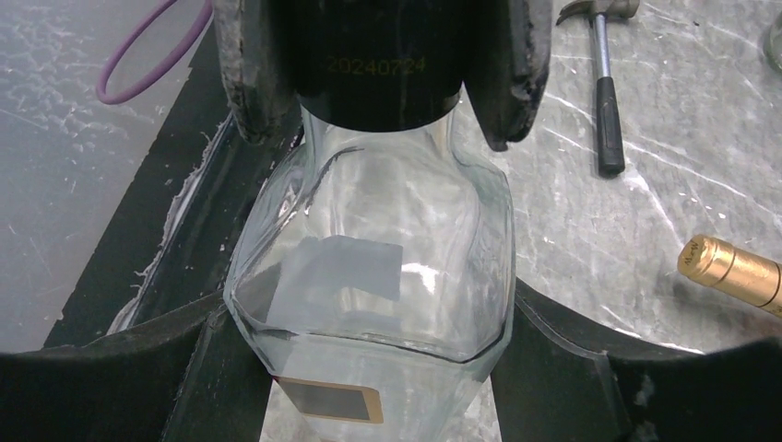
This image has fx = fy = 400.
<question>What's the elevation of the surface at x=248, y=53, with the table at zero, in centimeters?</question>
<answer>Approx. 24.2 cm.</answer>
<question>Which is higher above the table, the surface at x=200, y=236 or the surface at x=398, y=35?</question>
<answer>The surface at x=398, y=35.</answer>
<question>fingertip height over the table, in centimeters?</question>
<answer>Approx. 13.6 cm.</answer>
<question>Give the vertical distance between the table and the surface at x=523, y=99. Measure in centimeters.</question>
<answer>Approx. 23.6 cm.</answer>
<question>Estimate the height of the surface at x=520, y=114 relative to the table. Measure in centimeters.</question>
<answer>Approx. 23.4 cm.</answer>
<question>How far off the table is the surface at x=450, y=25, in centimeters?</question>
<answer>Approx. 23.7 cm.</answer>
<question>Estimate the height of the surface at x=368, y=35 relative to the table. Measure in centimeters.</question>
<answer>Approx. 23.9 cm.</answer>
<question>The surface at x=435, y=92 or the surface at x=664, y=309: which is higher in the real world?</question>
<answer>The surface at x=435, y=92.</answer>
